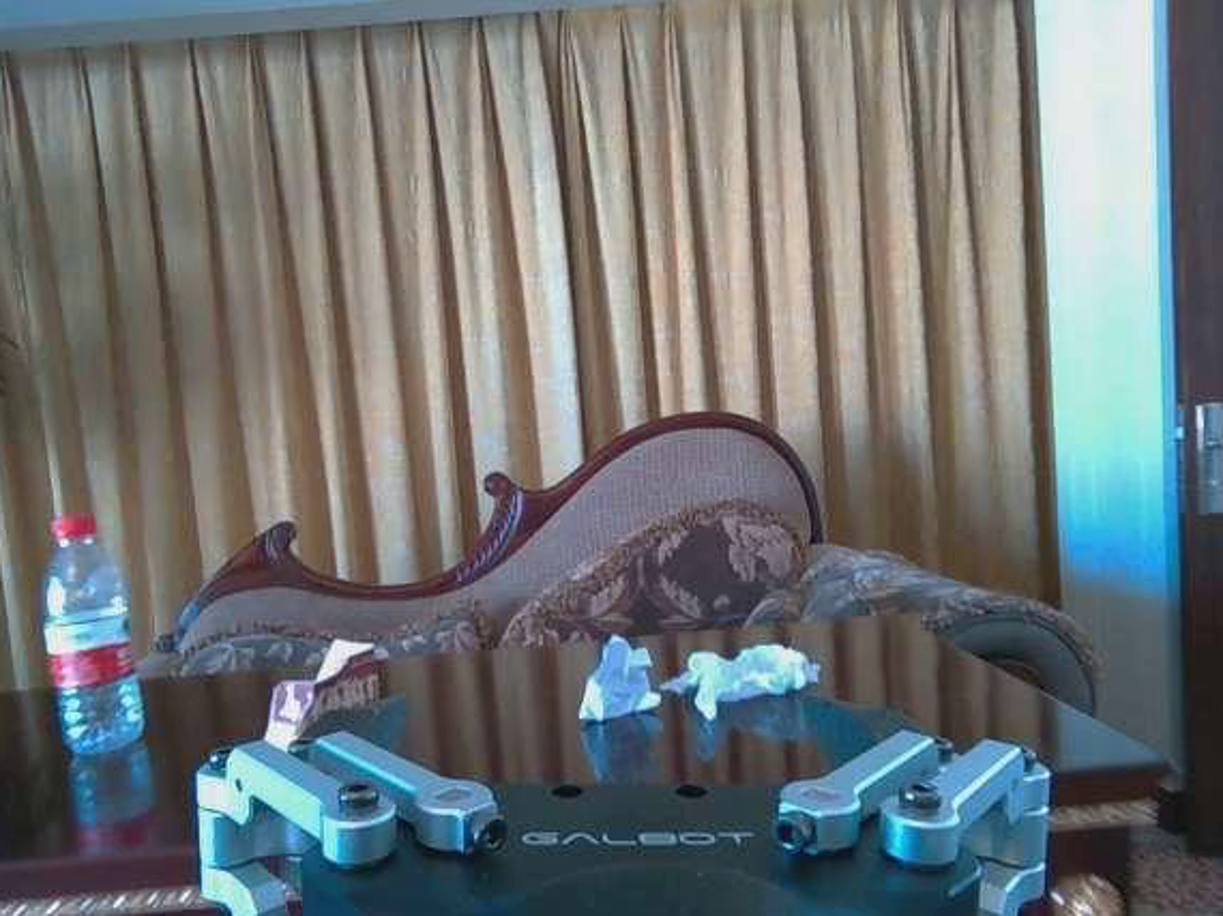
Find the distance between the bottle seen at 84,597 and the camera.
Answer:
71.1 centimeters, roughly.
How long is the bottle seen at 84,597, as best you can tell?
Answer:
20.4 centimeters.
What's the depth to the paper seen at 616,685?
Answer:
It's roughly 68.8 centimeters from the lens.
